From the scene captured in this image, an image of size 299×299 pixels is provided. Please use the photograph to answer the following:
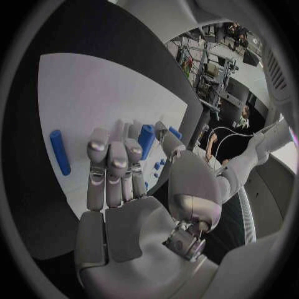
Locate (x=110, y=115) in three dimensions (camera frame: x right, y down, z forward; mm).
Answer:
(-52, -39, 109)

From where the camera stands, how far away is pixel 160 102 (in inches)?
6.67

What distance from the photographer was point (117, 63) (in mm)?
82

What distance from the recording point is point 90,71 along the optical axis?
2.56 inches

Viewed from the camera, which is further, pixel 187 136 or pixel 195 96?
pixel 187 136

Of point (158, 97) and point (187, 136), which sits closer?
point (158, 97)

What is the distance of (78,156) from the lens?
9.8 centimetres

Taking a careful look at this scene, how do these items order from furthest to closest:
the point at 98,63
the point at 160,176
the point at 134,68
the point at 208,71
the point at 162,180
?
the point at 208,71
the point at 162,180
the point at 160,176
the point at 134,68
the point at 98,63

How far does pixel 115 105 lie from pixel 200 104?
0.532m

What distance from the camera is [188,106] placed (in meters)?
0.310

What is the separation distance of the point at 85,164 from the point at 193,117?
515 mm

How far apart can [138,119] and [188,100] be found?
0.814 feet

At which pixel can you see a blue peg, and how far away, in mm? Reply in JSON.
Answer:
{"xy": [146, 141], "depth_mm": 150}

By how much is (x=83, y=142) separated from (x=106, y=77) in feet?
0.246

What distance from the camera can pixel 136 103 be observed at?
0.130 metres

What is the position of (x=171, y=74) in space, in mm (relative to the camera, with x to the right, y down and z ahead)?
(54, -134, 156)

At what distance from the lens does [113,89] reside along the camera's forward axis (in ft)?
0.311

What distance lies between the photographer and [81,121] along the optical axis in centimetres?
8.3
